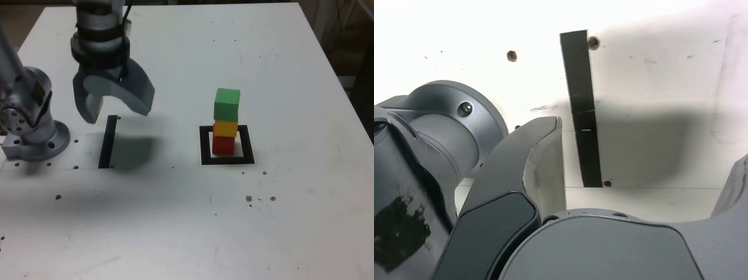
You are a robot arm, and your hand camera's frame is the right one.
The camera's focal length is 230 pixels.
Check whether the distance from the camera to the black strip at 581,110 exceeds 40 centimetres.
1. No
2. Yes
1. No
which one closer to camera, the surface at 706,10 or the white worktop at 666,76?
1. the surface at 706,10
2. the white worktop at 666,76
1. the surface at 706,10
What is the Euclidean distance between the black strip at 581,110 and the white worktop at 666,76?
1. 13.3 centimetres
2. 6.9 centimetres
2. 6.9 centimetres
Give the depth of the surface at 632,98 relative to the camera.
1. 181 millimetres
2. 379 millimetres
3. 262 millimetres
1. 181 millimetres
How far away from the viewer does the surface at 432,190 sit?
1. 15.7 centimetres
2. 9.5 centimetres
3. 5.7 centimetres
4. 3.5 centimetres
1. 15.7 centimetres
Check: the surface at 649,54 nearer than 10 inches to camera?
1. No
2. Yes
2. Yes
